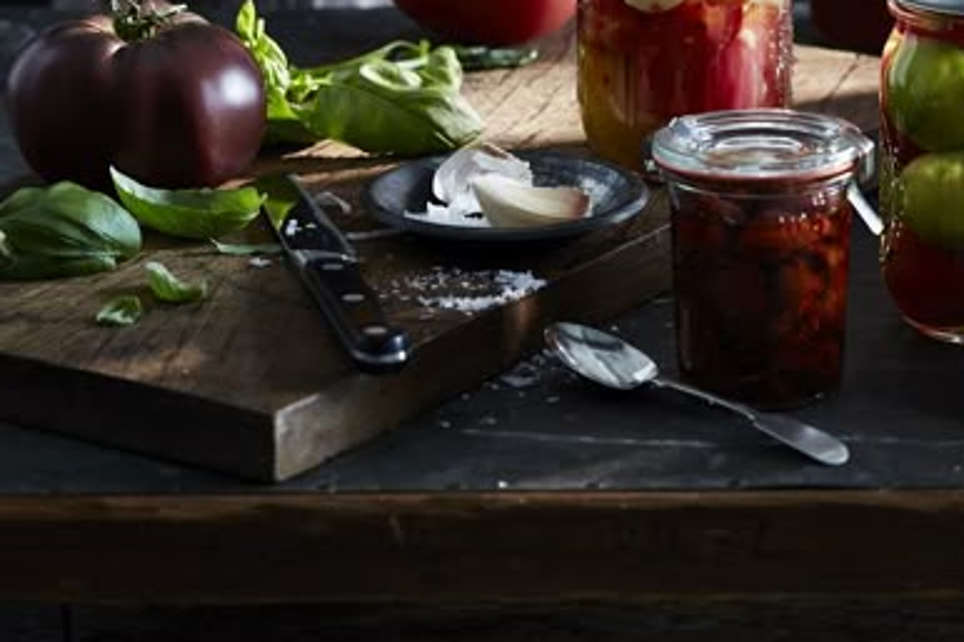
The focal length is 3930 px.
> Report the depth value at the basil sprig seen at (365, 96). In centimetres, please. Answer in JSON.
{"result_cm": 150.5}
